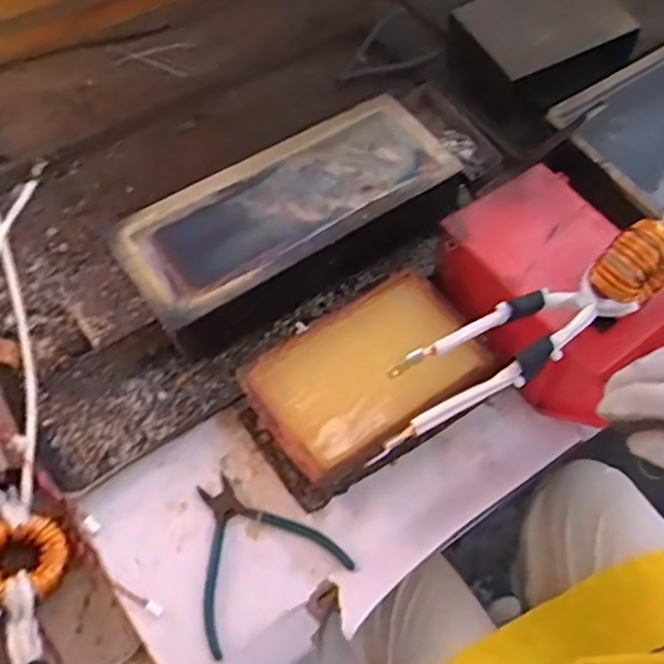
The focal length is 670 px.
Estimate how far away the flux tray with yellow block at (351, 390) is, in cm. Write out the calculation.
Opposite edges: (265, 455), (454, 308)
True size ≈ 21.9 cm
Size in the image = √((454 − 265)² + (455 − 308)²) = 239 px
Depth = focal length × true size / size in the image = 670 × 21.9 / 239 = 61.4 cm
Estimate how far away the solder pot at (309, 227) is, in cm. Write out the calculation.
Opposite edges: (145, 301), (436, 137)
True size ≈ 35.2 cm
Size in the image = √((436 − 145)² + (301 − 137)²) = 334 px
Depth = focal length × true size / size in the image = 670 × 35.2 / 334 = 70.6 cm
